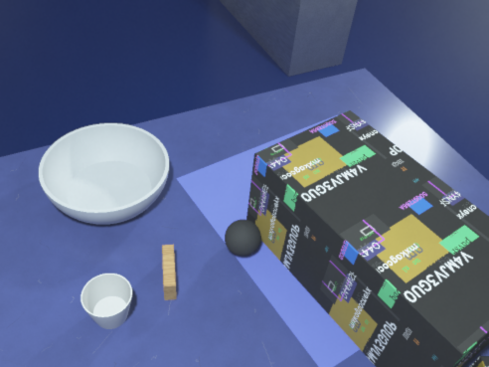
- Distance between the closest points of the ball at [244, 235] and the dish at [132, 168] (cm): 9 centimetres
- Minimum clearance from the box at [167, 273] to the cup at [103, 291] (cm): 3 centimetres
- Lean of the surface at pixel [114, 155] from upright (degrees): 39°
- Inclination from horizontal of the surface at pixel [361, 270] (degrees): 90°
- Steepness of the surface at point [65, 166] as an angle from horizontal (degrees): 59°
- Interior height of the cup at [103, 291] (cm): 3 centimetres
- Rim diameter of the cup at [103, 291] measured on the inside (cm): 4 centimetres
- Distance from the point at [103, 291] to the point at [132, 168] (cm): 19 centimetres
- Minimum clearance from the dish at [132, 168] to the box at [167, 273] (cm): 5 centimetres
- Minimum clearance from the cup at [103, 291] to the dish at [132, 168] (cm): 7 centimetres
